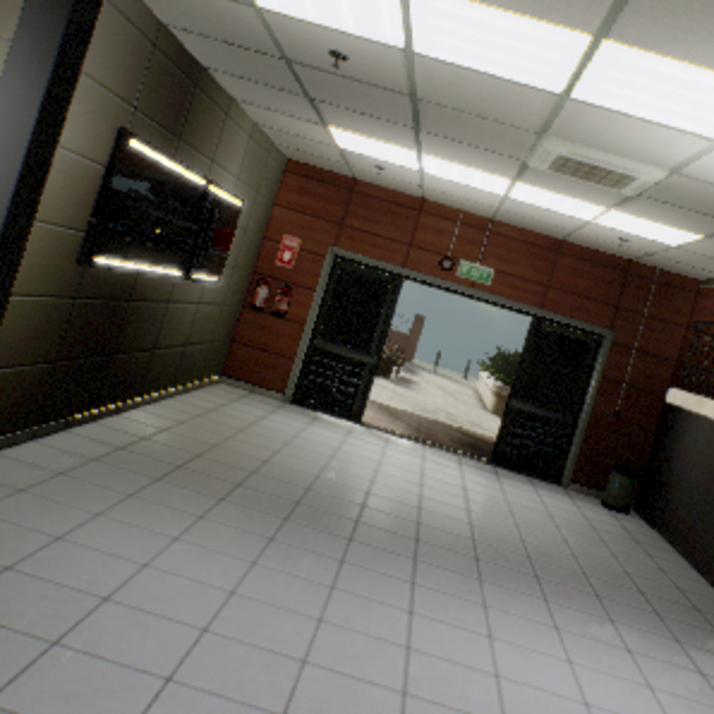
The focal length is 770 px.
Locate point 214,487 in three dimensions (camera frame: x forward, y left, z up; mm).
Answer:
(6161, 1070, -979)

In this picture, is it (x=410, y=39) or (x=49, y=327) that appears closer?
(x=410, y=39)

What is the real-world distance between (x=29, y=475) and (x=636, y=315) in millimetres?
7961

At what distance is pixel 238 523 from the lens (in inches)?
217

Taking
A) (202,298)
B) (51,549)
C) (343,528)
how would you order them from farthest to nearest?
(202,298)
(343,528)
(51,549)

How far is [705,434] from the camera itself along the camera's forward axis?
8891mm

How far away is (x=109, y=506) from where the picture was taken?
5.14m

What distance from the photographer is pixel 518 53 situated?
406 centimetres

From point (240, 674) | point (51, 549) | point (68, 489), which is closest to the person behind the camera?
point (240, 674)

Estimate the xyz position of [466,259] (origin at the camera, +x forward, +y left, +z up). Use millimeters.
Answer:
(10550, -1560, 1387)

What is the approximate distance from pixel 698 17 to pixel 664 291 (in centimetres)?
783

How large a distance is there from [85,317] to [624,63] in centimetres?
444

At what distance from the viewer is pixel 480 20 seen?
149 inches

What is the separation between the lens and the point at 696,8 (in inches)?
116

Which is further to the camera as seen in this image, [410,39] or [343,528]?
[343,528]

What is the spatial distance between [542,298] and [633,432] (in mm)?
2233

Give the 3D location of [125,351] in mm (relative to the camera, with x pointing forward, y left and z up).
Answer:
(7276, 2089, 90)

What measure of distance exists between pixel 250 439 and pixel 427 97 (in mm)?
4113

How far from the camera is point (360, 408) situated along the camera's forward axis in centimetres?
1107

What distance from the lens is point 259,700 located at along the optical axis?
3417 mm

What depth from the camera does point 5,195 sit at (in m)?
4.68

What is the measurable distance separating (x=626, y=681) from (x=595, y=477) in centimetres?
612

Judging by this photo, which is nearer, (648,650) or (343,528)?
(648,650)
